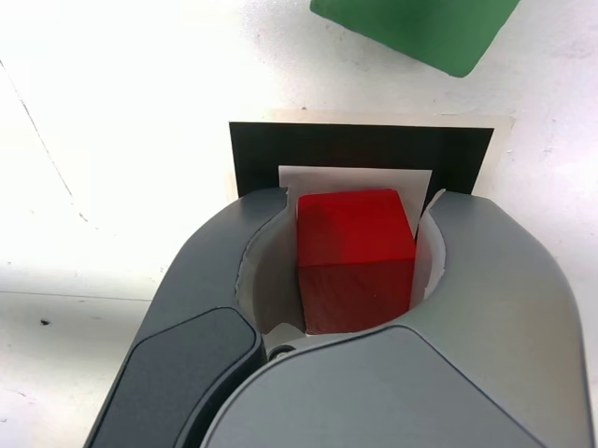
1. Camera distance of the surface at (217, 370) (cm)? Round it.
approx. 6 centimetres
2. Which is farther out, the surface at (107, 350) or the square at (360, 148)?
the surface at (107, 350)
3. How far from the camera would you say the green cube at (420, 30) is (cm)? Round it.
approx. 8 centimetres
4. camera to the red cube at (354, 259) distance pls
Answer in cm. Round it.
approx. 12 centimetres
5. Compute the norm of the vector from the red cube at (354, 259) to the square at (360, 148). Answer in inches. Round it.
approx. 2 inches
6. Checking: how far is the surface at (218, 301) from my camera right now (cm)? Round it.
approx. 8 centimetres
